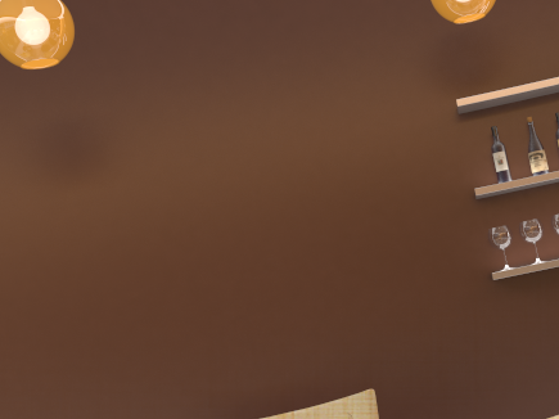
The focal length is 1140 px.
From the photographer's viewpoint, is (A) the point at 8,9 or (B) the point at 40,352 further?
(B) the point at 40,352

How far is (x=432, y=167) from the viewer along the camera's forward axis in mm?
5823

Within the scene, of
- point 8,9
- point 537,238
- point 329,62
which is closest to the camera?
point 8,9

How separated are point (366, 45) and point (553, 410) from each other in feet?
6.88

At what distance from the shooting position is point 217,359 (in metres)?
5.75

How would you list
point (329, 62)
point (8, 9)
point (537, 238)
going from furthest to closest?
point (329, 62) > point (537, 238) > point (8, 9)

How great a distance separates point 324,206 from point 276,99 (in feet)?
1.94

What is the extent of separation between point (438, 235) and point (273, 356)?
1.04 meters

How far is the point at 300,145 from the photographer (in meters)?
5.88

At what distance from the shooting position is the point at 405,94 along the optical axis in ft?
19.2

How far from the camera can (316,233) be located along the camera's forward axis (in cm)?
584

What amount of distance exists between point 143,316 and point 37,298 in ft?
1.66

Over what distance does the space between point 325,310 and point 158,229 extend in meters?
0.93

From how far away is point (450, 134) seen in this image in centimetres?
582

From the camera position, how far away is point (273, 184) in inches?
231

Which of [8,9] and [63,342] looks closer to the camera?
[8,9]

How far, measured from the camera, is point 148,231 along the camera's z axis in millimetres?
5799

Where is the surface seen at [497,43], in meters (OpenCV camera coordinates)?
(1.11, -0.85, 5.81)

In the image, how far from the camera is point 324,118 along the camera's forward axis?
5.89 metres

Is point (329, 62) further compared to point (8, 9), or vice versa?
point (329, 62)

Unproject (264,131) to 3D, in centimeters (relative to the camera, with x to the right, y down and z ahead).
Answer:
(-7, -39, 588)

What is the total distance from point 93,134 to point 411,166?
5.23 ft

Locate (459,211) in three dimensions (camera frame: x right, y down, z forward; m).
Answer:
(0.92, 0.01, 5.79)
